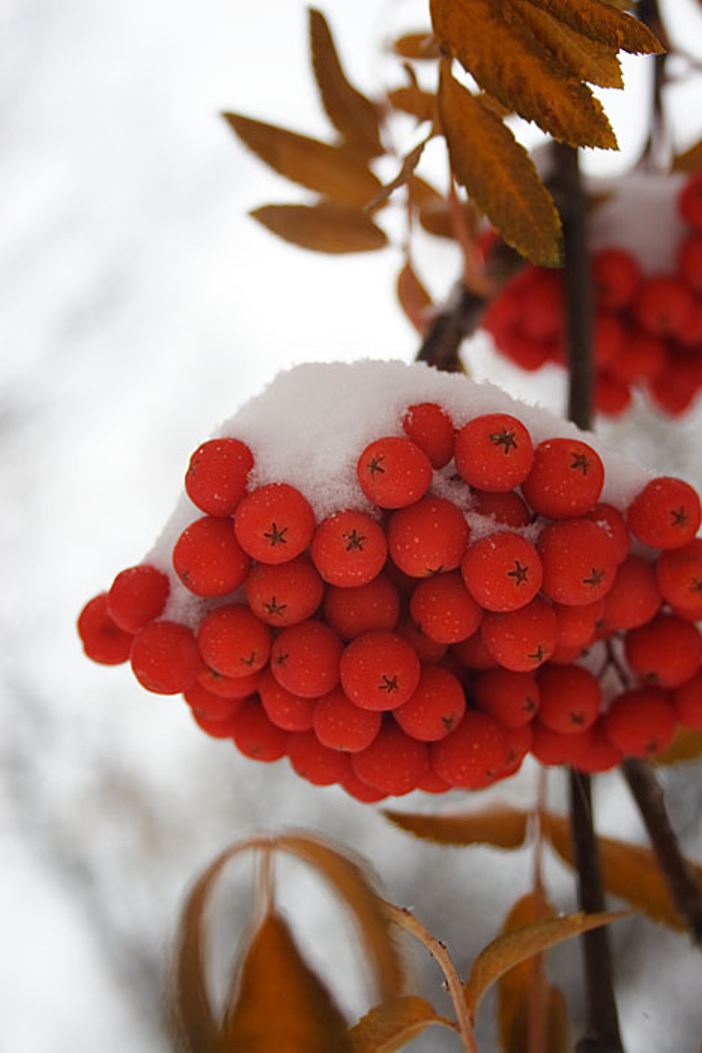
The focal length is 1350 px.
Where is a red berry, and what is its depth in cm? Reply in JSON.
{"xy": [379, 670], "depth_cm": 15.7}
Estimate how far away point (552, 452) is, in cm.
16.3
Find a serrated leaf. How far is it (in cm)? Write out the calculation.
Pixel: (498, 174)
Edges: (442, 68), (555, 265)
Span in the image = √((555 − 442)² + (265 − 68)²) = 227 px
Real span ≈ 2.8 cm
Depth = focal length × real span / span in the image = 1350 × 2.8 / 227 = 16.7 cm
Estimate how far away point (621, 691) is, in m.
0.187
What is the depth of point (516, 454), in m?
0.158
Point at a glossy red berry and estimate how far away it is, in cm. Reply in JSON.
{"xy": [218, 475], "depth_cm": 16.1}
